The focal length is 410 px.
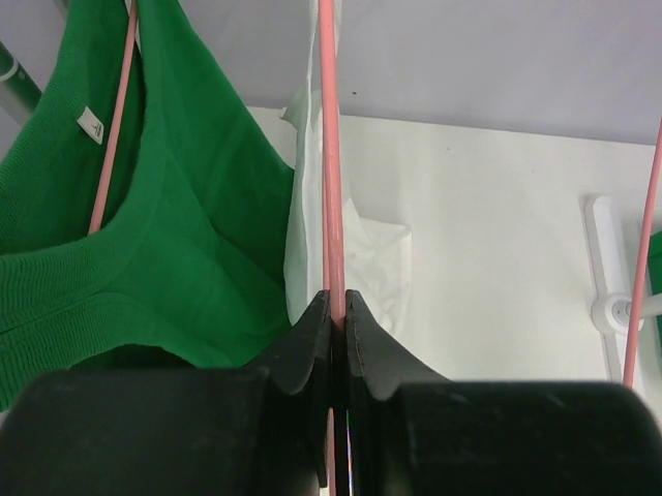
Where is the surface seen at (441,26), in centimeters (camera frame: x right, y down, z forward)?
(13.1, -27.7, 49.8)

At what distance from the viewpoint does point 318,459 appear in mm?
60

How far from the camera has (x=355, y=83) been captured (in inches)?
23.48

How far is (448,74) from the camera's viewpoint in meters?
0.572

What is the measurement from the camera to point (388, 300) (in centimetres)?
54.9

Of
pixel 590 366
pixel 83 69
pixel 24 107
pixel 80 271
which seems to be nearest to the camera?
pixel 80 271

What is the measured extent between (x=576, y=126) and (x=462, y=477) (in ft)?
2.553

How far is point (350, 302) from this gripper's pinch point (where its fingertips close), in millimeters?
22

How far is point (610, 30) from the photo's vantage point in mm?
494

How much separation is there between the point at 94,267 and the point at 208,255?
0.170 metres

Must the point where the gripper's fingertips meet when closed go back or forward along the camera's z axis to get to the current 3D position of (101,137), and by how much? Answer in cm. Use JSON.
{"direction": "forward", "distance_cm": 5.5}

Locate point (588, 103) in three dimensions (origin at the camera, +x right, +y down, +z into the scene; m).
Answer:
(0.388, -0.223, 0.615)

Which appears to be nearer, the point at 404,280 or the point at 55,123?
the point at 55,123

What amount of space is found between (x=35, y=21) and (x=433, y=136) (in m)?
0.519

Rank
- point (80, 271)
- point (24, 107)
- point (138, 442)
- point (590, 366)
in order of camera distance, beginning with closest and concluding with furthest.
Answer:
1. point (138, 442)
2. point (80, 271)
3. point (24, 107)
4. point (590, 366)

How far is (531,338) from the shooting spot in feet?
1.810

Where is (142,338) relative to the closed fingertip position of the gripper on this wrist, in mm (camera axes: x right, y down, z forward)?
(-99, 26, 54)

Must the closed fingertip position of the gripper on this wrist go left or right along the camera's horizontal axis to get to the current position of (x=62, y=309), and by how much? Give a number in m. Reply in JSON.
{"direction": "left", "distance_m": 0.102}

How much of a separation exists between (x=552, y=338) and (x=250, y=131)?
0.479m

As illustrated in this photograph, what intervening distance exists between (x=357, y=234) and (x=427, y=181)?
0.475ft

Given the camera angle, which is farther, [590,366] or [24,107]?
[590,366]

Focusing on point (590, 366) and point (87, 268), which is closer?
point (87, 268)

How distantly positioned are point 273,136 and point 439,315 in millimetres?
359

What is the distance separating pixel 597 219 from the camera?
61.2cm

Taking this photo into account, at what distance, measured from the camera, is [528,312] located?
56.4 cm

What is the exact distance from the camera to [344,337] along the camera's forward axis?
0.339ft

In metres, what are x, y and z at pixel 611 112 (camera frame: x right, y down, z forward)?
(0.436, -0.216, 0.631)
